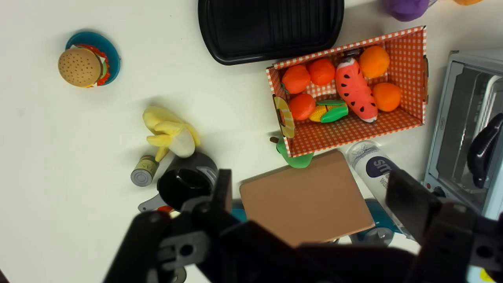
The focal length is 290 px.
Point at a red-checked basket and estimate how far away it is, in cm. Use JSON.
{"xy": [345, 132], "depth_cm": 56.9}
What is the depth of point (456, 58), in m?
0.553
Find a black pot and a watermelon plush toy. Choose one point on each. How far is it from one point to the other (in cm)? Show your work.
Black pot: pixel (188, 178), depth: about 65.6 cm
Watermelon plush toy: pixel (355, 90), depth: about 54.9 cm
Difference across the image: about 38.9 cm
Depth difference = 65.6 - 54.9 = 10.7 cm
Straight-line distance = sqrt(difference across the image^2 + depth difference^2) = sqrt(38.9^2 + 10.7^2) = 40.3 cm
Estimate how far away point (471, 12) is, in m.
0.554
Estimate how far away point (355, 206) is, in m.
0.594
